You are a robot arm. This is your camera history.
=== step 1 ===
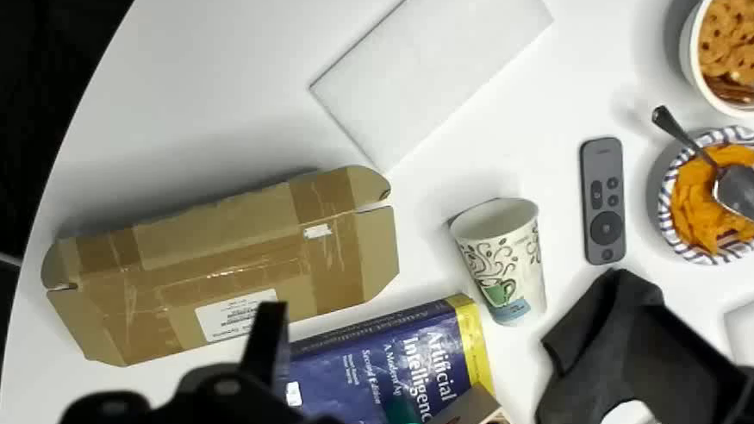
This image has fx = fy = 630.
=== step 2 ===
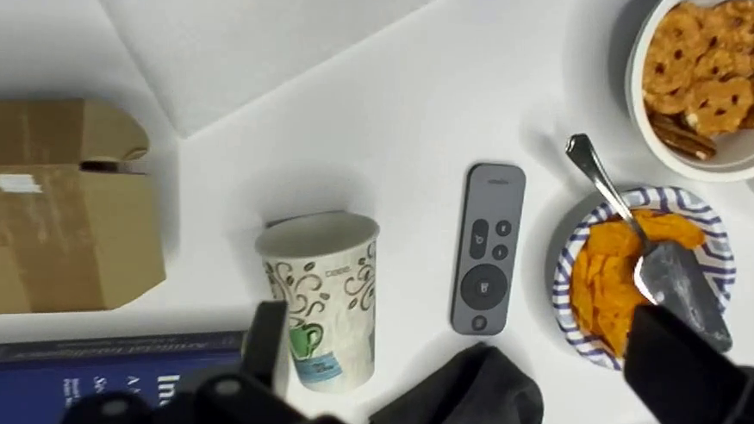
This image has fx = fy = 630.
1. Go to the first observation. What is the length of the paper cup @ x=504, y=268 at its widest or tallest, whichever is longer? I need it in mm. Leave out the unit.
128
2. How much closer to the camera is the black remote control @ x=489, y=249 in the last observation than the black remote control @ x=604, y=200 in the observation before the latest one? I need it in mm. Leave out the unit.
185
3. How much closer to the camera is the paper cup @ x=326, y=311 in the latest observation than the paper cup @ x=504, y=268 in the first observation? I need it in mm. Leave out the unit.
190
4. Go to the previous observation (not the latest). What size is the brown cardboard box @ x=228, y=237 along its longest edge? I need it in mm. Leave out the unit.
314
